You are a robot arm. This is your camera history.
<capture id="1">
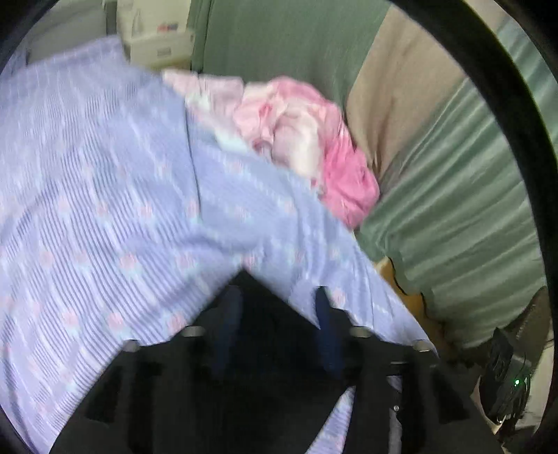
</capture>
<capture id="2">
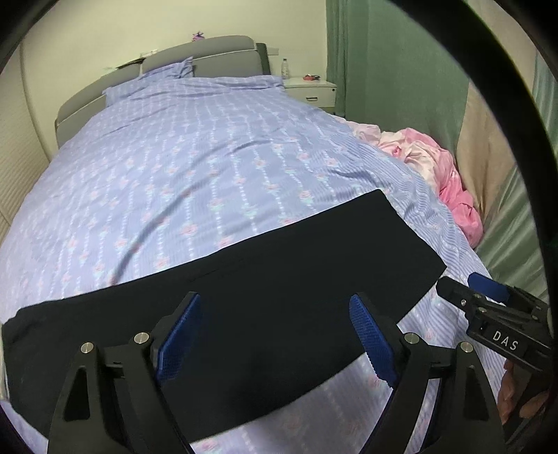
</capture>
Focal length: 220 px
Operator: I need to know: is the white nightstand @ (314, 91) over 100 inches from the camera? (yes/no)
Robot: No.
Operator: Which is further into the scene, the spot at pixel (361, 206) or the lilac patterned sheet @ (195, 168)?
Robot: lilac patterned sheet @ (195, 168)
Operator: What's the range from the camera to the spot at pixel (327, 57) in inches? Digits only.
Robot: 52.3
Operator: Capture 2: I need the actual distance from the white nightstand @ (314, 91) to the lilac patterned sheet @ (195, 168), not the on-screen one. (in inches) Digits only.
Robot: 57.0
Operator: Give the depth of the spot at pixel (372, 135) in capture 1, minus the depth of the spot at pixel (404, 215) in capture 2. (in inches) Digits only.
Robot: 15.6
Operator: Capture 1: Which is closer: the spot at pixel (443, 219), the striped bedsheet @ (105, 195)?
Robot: striped bedsheet @ (105, 195)
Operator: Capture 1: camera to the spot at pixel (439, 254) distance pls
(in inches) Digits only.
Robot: 27.7
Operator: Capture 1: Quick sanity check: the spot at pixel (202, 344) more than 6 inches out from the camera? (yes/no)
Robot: No.
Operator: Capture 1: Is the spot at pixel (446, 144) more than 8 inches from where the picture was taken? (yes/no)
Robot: Yes.
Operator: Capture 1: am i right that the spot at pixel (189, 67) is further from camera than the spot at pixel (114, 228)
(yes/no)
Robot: Yes.
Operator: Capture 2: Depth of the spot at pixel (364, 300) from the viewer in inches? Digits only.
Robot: 4.0
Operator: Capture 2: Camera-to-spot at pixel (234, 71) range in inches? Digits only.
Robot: 43.7
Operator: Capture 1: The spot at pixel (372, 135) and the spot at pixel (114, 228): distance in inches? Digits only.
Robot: 34.1
